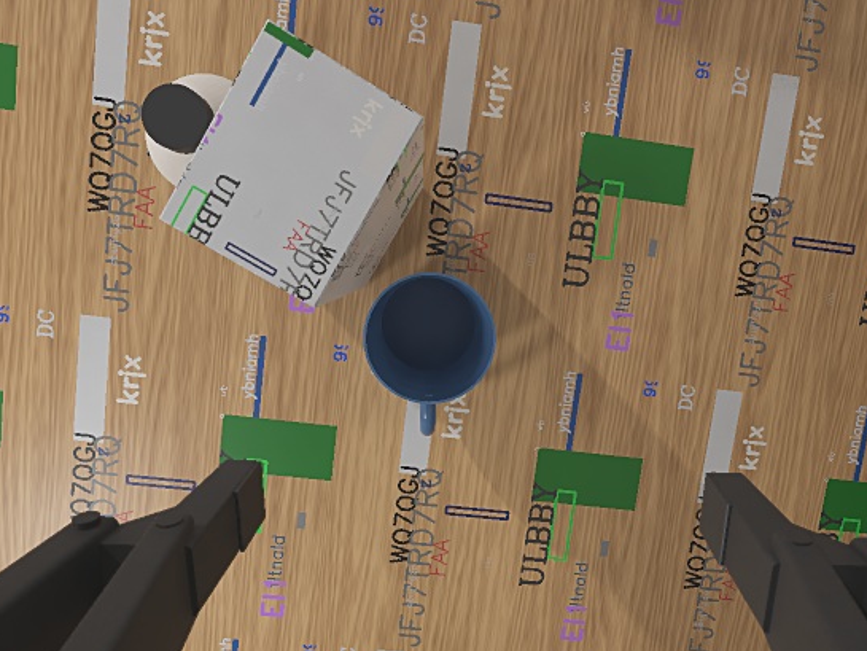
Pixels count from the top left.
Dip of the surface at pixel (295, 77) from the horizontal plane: 0 deg
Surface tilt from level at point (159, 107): 0 deg
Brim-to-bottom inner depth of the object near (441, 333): 9.6 cm
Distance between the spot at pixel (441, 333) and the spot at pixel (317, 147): 25.4 cm
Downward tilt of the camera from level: 85 deg
